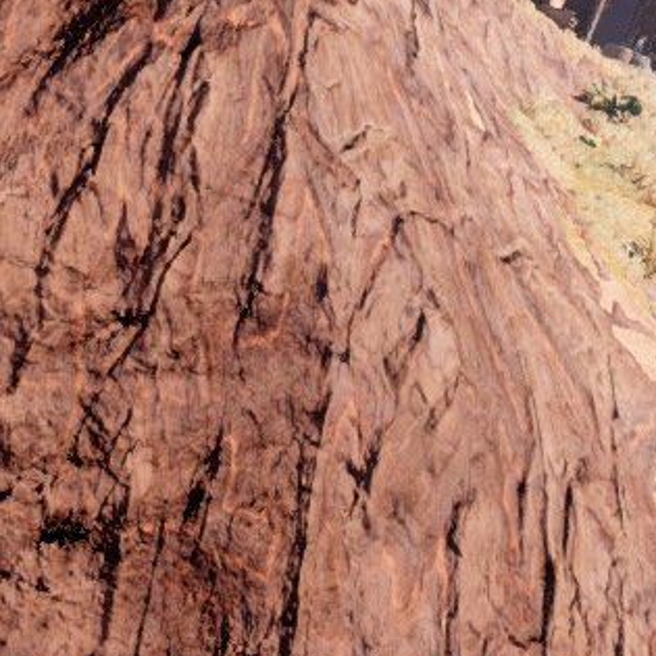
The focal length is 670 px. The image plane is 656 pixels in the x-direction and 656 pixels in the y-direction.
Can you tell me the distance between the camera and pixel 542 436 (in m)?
3.35

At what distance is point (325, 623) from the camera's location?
2673mm

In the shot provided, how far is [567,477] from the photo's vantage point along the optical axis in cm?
336

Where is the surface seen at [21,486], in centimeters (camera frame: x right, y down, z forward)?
(-109, 54, 246)

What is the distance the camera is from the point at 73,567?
8.08 ft

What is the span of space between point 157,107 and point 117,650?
6.68 feet

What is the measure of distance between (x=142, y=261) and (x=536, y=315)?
89.7 inches

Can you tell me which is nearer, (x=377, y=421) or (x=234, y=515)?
(x=234, y=515)

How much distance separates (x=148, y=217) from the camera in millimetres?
2609

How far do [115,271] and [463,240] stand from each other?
5.90ft

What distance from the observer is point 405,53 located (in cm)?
379

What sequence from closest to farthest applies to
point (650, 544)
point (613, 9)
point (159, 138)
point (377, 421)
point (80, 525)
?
point (80, 525) → point (159, 138) → point (377, 421) → point (650, 544) → point (613, 9)

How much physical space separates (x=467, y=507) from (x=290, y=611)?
0.85 metres

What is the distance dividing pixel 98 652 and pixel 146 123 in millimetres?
1959

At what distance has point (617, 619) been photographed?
10.5 feet

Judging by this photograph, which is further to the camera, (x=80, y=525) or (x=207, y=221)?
(x=207, y=221)

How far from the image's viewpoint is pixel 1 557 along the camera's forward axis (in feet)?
7.96

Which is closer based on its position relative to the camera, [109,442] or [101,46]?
[109,442]

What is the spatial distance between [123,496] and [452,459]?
4.44ft

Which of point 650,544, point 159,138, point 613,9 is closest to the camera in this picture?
point 159,138

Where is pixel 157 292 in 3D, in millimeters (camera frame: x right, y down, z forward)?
(-666, -152, 2601)

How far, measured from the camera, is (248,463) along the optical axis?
2.61 meters

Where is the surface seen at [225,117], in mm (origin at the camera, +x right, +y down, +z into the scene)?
(-433, -899, 2732)
